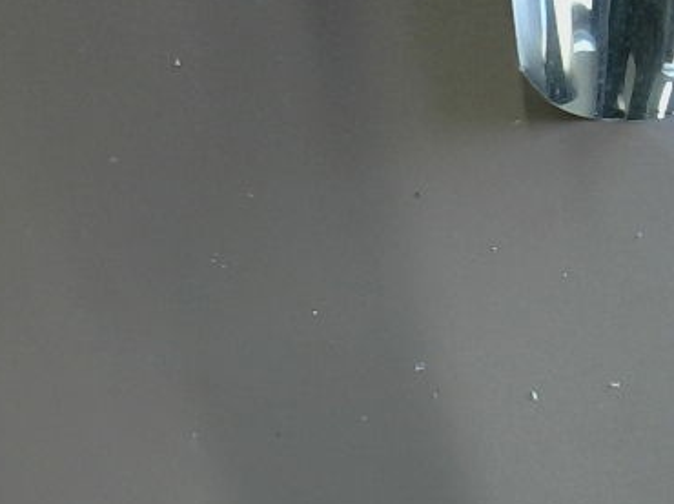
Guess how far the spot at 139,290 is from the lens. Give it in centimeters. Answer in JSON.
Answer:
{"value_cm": 32.2}
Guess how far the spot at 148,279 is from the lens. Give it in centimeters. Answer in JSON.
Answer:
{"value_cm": 32.1}
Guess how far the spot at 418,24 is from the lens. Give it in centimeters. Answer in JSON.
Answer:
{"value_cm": 29.0}
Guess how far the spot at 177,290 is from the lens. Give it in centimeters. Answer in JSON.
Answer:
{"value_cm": 31.9}
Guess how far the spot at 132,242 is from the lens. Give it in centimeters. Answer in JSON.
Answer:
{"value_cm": 32.0}
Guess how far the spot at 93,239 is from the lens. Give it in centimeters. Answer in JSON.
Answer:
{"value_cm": 32.3}
